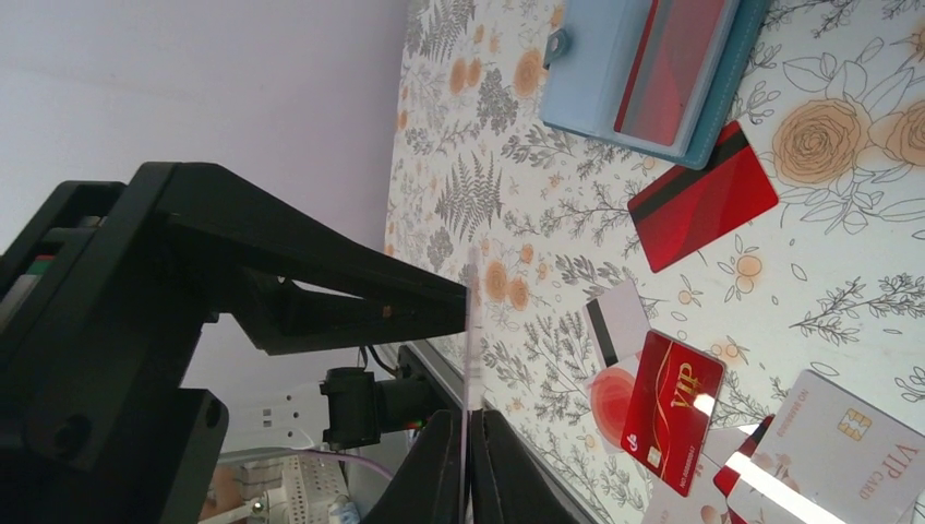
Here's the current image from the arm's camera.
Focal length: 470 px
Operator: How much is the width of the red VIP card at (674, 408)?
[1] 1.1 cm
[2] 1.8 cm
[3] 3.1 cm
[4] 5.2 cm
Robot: [4]
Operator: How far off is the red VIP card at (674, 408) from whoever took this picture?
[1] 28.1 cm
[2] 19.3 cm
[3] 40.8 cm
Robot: [1]
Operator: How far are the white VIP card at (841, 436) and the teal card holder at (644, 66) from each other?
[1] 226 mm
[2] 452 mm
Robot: [1]
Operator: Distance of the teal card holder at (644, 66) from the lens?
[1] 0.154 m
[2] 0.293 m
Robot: [2]
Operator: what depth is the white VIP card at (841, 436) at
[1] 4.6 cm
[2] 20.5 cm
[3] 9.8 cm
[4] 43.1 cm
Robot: [2]
